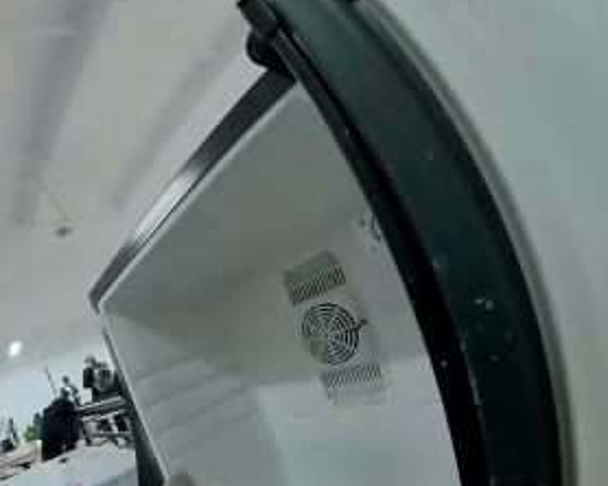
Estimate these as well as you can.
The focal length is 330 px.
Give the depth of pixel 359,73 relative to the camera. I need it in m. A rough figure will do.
Pixel 359,73 sits about 0.13 m away.
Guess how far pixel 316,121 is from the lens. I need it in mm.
Close to 228 mm.
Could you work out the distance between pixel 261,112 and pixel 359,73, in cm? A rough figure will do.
Looks like 10 cm.
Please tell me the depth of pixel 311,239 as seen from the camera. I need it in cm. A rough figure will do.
Roughly 45 cm.
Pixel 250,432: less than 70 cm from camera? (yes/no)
Yes.
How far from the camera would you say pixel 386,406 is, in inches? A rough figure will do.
It's roughly 16 in from the lens.
